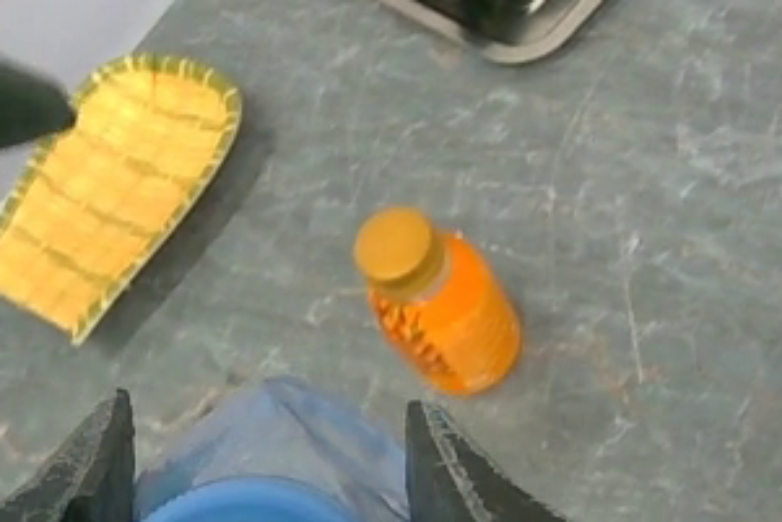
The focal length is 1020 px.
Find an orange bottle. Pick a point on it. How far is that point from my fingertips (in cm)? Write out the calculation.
Where the fingertips would meet: pixel (277, 424), depth ≈ 14.9 cm
Orange bottle: pixel (442, 307), depth ≈ 48.0 cm
Ahead = object depth − fingertip depth = 48.0 − 14.9 = 33.1 cm
Right of the fingertips ≈ 7.3 cm
Down from the fingertips ≈ -0.9 cm
Straight-line distance = √(ahead² + right² + down²) = √(33.1² + 7.3² + (-0.9)²) = 33.9 cm
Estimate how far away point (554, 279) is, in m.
0.56
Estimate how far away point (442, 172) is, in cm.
62.1
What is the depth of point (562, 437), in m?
0.51
